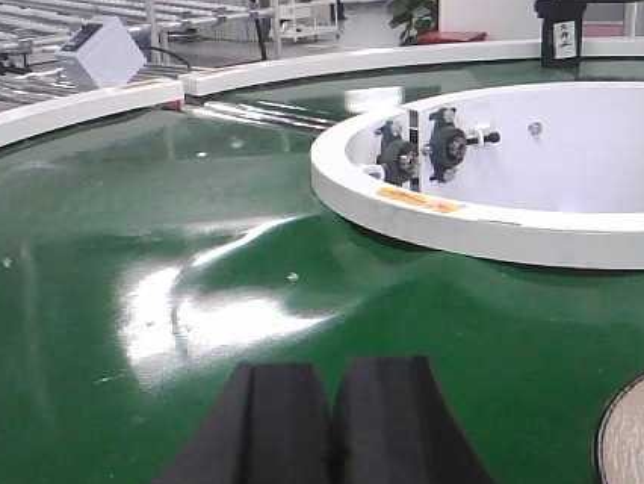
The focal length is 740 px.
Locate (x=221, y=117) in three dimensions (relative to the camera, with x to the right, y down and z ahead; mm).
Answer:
(-159, -197, 1174)

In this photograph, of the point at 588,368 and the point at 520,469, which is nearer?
the point at 520,469

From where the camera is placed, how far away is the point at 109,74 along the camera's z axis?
1.656m

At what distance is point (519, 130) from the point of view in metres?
1.092

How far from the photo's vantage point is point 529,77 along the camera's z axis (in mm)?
1379

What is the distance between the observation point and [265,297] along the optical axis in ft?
1.852

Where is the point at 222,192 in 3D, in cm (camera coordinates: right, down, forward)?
(-10.8, -5.3, 81.3)

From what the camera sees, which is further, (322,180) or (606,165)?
(606,165)

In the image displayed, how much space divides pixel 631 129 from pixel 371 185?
0.561 m

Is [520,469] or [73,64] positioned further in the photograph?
[73,64]

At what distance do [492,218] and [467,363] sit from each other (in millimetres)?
164

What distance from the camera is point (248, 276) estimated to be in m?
0.603

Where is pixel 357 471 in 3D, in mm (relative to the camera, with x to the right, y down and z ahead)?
(4, 28, 91)

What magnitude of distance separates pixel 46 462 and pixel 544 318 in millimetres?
319

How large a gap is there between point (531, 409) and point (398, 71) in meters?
1.157

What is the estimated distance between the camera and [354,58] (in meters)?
1.532

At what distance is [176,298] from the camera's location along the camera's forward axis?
0.571 m

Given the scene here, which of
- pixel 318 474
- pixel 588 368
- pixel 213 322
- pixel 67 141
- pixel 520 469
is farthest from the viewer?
pixel 67 141

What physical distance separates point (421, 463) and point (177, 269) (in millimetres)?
549

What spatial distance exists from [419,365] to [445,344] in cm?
37.9

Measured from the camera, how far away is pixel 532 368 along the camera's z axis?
44.8 cm

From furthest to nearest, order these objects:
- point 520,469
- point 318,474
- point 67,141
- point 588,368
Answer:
point 67,141
point 588,368
point 520,469
point 318,474

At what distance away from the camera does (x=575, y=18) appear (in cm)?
142.4
